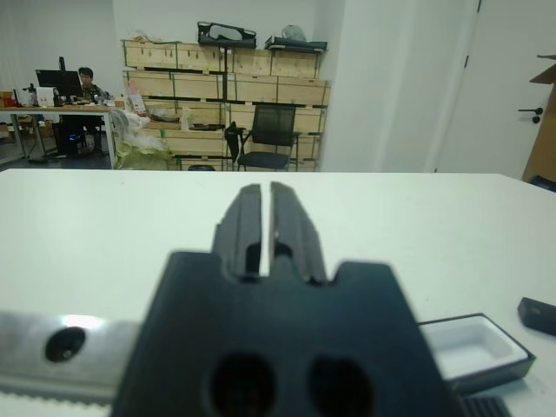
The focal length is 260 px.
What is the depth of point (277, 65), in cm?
230.1
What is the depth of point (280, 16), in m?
2.425
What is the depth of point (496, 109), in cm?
174.4
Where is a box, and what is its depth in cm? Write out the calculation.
Pixel: (462, 339)
Edge pixels: (468, 315), (492, 387)
Apparent size = √((492 - 468)² + (387 - 315)²) = 76 px
Actual size ≈ 5.4 cm
Distance from the camera = focal length × actual size / apparent size = 260 × 5.4 / 76 = 18.5 cm
